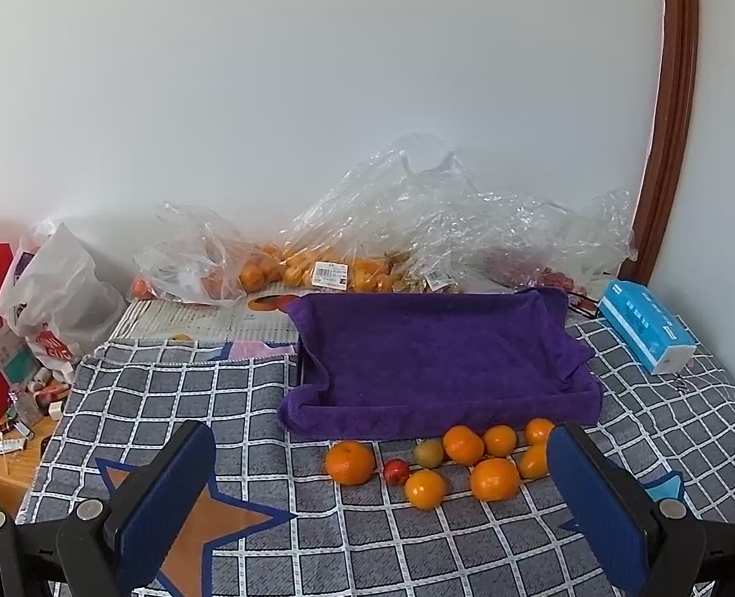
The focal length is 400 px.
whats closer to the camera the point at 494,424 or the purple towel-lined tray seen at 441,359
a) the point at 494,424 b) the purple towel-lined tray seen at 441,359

a

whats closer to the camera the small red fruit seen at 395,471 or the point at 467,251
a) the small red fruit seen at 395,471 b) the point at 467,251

a

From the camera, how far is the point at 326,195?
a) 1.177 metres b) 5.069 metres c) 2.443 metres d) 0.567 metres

d

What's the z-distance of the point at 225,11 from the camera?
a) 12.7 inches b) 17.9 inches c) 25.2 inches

b

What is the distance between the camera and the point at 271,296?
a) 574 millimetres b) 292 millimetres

a

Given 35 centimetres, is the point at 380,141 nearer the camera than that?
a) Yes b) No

b

